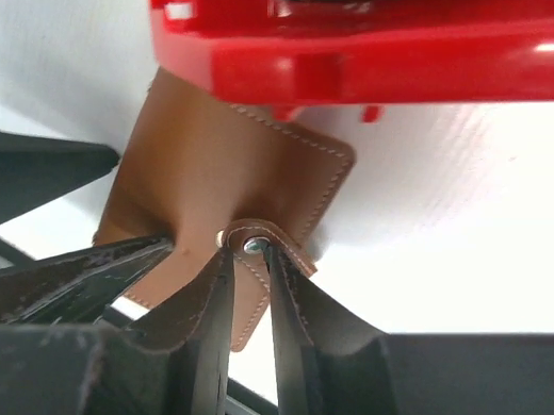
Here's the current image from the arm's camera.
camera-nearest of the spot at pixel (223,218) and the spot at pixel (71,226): The spot at pixel (223,218).
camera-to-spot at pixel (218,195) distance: 0.148 m.
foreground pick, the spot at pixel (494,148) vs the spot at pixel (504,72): The spot at pixel (504,72).
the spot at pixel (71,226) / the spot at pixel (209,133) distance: 0.101 m.
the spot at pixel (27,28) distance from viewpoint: 0.158 m.
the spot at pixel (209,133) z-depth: 0.139 m.
